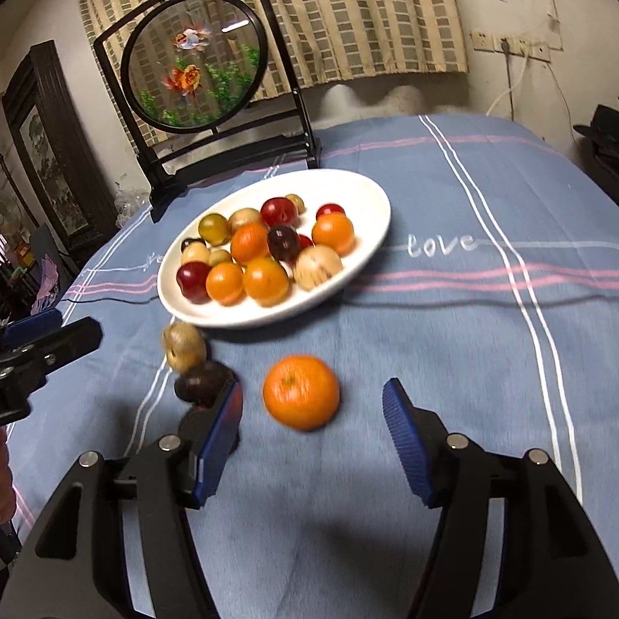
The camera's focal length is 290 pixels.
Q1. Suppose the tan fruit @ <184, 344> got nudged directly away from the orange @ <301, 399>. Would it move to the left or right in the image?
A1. left

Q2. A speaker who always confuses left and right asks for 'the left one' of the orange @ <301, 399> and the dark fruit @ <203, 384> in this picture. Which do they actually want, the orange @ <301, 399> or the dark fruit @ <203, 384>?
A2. the orange

